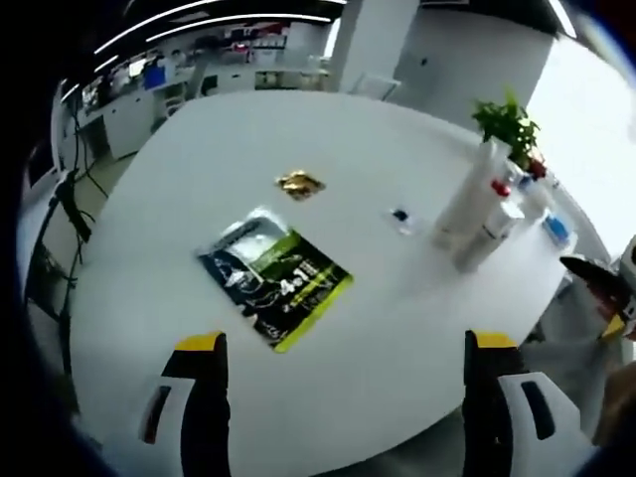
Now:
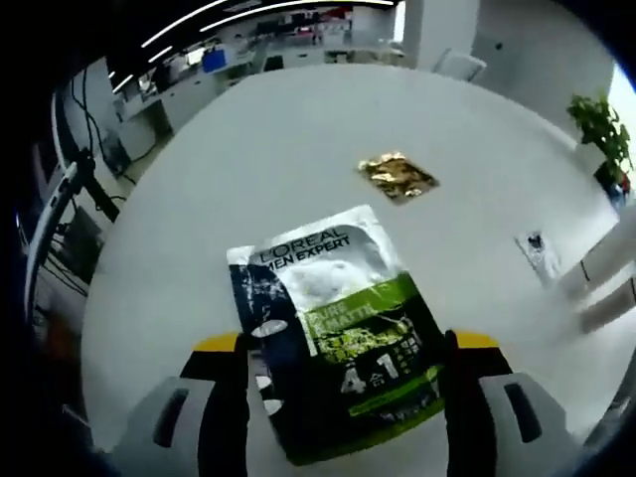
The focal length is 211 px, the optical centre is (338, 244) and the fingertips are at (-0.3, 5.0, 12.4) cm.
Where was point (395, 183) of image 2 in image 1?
[296, 189]
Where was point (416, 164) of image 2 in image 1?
[312, 176]
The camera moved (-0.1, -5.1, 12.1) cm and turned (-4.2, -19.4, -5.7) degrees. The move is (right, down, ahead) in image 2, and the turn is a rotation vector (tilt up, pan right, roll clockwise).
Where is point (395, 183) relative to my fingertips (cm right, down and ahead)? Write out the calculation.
In image 1: (296, 189)
Lens distortion: too large to triangulate
Depth by eye: about 19.4 cm
Right of the camera: about 5.5 cm
Down from the camera: about -6.0 cm
Offset = (right, down, depth) - fingertips = (5.5, -6.0, 19.4) - (-0.3, 5.0, 12.4) = (5.8, -11.0, 7.0) cm
Between the fingers? no
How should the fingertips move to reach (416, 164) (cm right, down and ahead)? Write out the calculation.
In image 1: (312, 176)
Lens distortion: too large to triangulate
Depth by eye: about 21.2 cm
Right of the camera: about 8.7 cm
Down from the camera: about -9.0 cm
Offset = (right, down, depth) - fingertips = (8.7, -9.0, 21.2) - (-0.3, 5.0, 12.4) = (9.0, -14.0, 8.8) cm
Between the fingers? no
